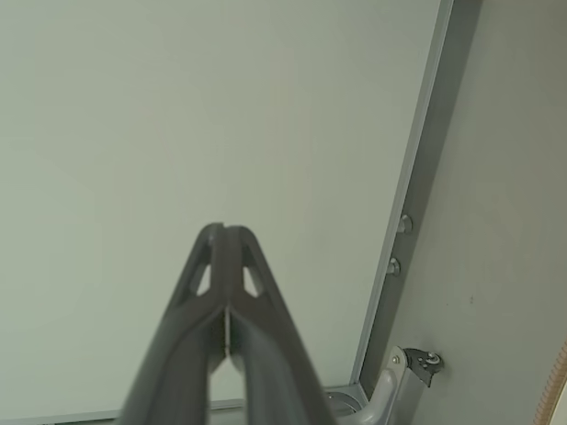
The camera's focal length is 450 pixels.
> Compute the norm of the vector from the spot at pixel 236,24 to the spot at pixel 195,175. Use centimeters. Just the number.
21.3
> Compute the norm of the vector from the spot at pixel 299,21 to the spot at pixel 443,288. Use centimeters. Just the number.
47.8
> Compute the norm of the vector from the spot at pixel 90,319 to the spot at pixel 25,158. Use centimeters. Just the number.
30.3
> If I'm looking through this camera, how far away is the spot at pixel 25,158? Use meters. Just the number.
0.547
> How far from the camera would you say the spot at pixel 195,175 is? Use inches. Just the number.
25.1
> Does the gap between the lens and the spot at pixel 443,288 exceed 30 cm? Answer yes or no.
Yes
